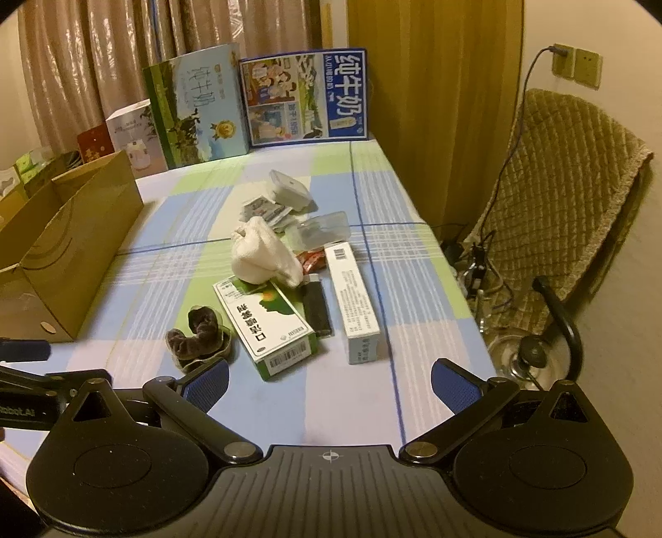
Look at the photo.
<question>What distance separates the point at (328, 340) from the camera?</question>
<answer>about 0.285 m</answer>
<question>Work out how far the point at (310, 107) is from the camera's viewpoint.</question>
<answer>about 0.609 m</answer>
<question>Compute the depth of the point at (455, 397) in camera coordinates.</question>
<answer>about 0.108 m</answer>
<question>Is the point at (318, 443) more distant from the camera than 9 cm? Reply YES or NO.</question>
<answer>YES</answer>
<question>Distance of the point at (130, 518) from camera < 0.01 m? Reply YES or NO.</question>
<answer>NO</answer>
